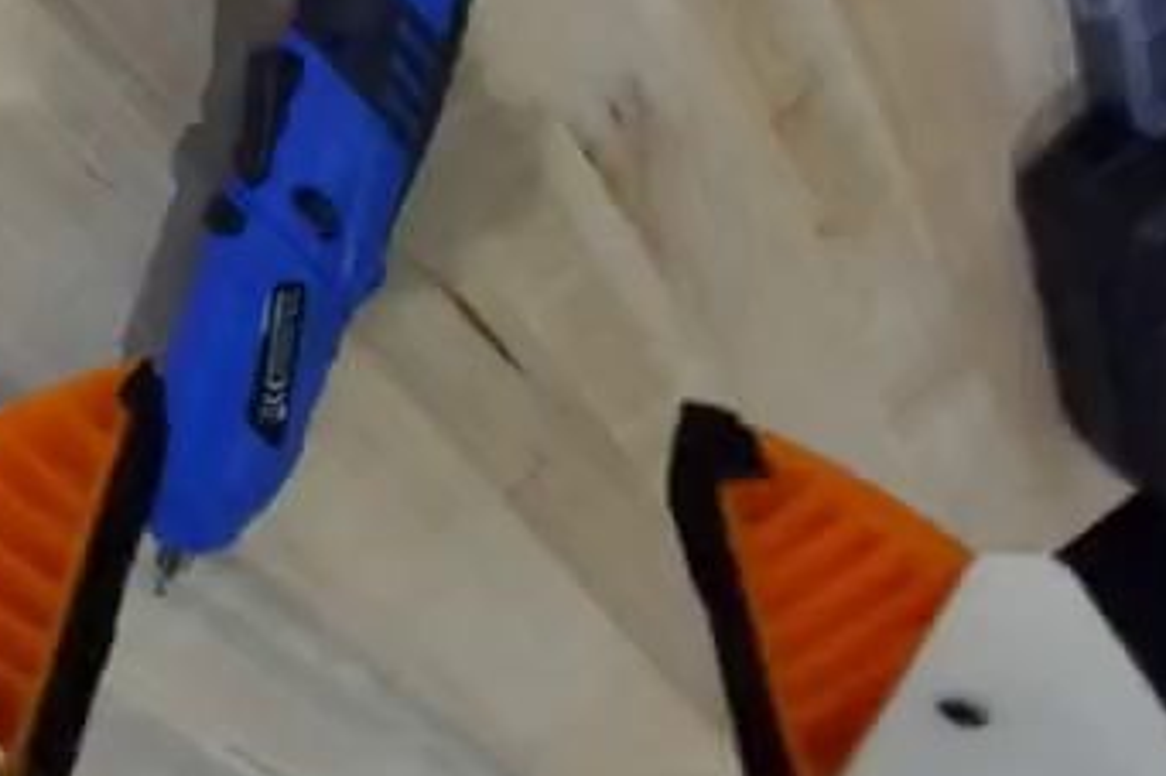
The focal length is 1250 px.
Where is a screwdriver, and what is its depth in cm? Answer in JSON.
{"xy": [312, 241], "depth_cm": 32.0}
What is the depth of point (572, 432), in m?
0.45
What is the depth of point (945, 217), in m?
0.46
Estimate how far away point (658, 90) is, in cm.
38.3
